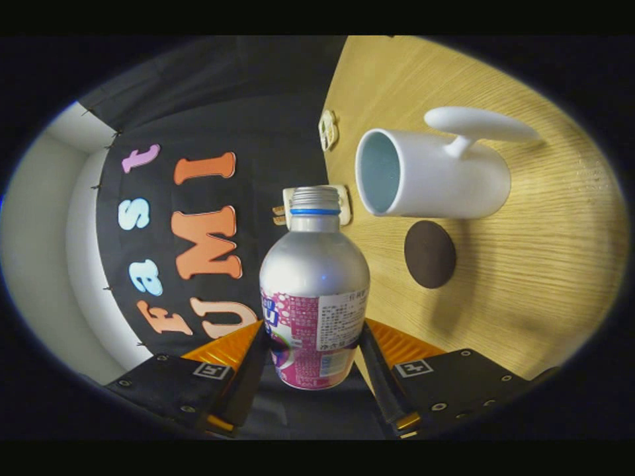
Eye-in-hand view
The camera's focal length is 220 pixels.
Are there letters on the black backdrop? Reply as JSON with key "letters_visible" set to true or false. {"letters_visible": true}
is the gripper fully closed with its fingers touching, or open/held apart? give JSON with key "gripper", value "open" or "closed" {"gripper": "open"}
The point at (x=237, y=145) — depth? 0.811 m.
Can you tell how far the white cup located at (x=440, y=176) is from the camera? 0.118 m.
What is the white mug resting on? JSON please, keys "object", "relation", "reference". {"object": "white mug", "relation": "on", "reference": "wooden table"}
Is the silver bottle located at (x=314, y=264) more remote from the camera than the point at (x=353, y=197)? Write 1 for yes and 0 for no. 0
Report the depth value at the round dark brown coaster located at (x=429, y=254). 0.237 m.
